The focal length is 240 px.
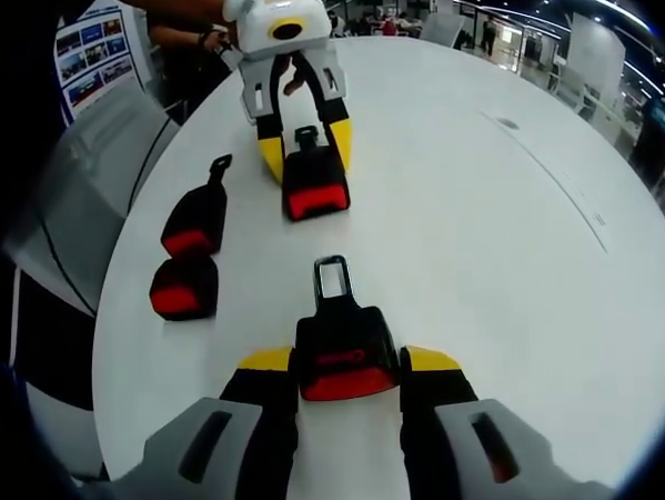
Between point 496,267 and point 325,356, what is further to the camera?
point 496,267

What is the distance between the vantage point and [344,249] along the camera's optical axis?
170 millimetres

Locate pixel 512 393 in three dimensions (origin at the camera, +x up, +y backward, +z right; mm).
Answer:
(-91, -93, 111)

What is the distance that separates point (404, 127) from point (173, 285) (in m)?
0.303

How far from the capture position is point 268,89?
0.557 ft

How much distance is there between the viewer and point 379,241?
0.559ft

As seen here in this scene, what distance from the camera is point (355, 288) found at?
15.2 cm

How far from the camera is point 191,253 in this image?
0.537ft

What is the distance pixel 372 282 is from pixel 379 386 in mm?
71

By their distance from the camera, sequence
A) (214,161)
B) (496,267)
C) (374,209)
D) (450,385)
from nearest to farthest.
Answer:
(450,385) → (496,267) → (374,209) → (214,161)

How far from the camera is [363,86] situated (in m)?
0.383

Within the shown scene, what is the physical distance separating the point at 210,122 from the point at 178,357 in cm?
44.4

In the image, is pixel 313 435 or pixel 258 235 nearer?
pixel 313 435

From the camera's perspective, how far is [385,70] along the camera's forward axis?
1.503 ft

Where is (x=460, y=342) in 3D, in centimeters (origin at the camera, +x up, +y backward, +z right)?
(-5.7, -12.1, 7.8)

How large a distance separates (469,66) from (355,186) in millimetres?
784

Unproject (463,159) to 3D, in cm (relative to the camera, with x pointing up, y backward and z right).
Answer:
(10.1, -21.8, 14.5)

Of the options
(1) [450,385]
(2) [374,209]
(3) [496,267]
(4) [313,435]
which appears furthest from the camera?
(2) [374,209]

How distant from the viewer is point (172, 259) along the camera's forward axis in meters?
0.153

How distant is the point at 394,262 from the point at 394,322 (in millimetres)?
43

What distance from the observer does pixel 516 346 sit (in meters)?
0.110

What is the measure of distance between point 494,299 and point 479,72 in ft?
2.544

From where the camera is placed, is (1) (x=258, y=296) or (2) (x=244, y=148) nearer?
(1) (x=258, y=296)
